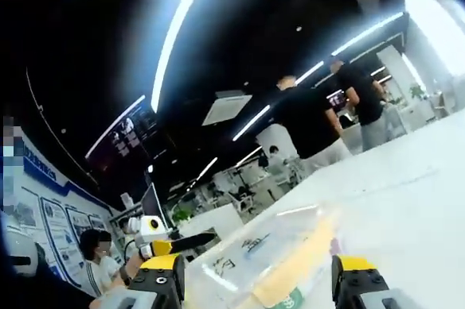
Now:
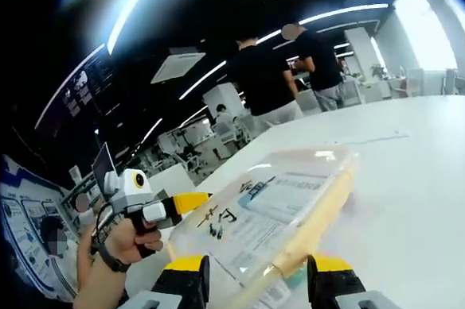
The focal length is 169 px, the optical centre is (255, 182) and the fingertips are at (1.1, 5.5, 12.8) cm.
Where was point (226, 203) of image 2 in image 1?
[230, 255]
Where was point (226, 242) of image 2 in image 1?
[224, 280]
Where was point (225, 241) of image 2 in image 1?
[224, 280]
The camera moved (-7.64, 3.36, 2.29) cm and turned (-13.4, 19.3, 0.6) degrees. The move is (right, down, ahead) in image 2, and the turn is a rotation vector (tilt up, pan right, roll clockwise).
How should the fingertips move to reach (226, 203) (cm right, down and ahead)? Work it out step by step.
Same point in image 1: (230, 255)
Lens distortion: small
With the camera's turn undone = (230, 255) rotated by (13.4, -19.3, -0.6) degrees = (171, 217)
Shift in x = 171 − 226 = -55 px
Pixels from centre = 171 − 255 = -84 px
Depth = (focal length × move right − pixels from centre × move ahead) ÷ shift = (169 × (-7.64) − (-84) × 2.29) ÷ (-55) = (-1291.16 − (-192.36)) ÷ (-55) = -1098.8 ÷ (-55) = 20.0 cm
Right of the camera = (x − centre x) × depth ÷ focal length = (226 − 255) × 20.0 ÷ 169 = -3.4 cm
Down from the camera = (y − centre y) × depth ÷ focal length = (203 − 182) × 20.0 ÷ 169 = 2.5 cm
From the fingertips = (right, down, depth) − fingertips = (-3.4, 2.5, 20.0) − (1.1, 5.5, 12.8) = (-4.5, -3.0, 7.2) cm
Would the fingertips close on that exact spot? no
